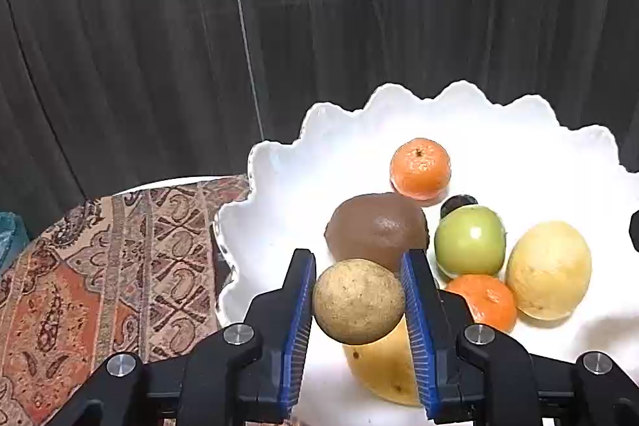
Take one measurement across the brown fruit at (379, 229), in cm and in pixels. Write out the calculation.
Actual span ≈ 5.9 cm
Opposite edges: (329, 220), (428, 239)
Span in the image = sqrt((428 - 329)^2 + (239 - 220)^2) = 101 px
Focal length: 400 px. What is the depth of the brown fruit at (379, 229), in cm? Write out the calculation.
Distance = focal length * actual span / span in the image = 400 * 5.9 / 101 = 23.4 cm
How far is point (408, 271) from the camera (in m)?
0.11
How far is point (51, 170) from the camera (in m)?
0.61
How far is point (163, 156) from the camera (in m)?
0.67
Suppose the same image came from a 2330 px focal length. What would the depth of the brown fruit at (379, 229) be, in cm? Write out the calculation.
Distance = focal length * actual span / span in the image = 2330 * 5.9 / 101 = 136.1 cm
